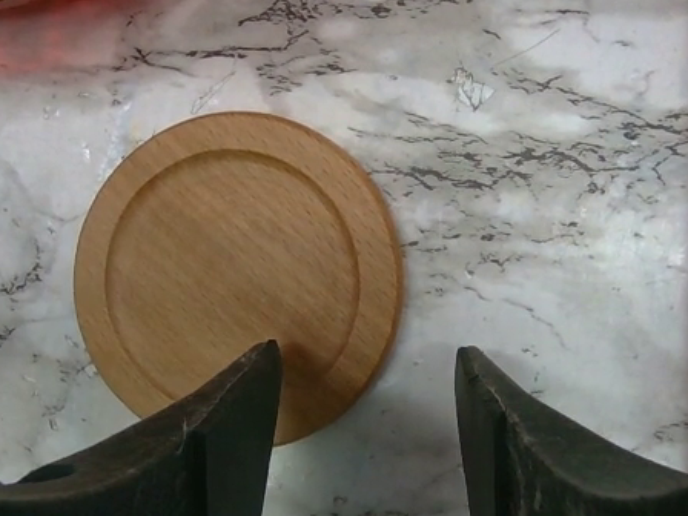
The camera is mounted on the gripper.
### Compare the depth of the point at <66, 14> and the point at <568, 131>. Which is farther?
the point at <66, 14>

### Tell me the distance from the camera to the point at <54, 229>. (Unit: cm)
around 17.9 centimetres

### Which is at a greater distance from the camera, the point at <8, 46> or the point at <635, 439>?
the point at <8, 46>

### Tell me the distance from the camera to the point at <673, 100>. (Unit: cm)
around 14.8 centimetres

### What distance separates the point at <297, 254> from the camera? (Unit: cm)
around 16.0 centimetres

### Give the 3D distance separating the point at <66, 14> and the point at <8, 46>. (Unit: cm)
around 2.0 centimetres

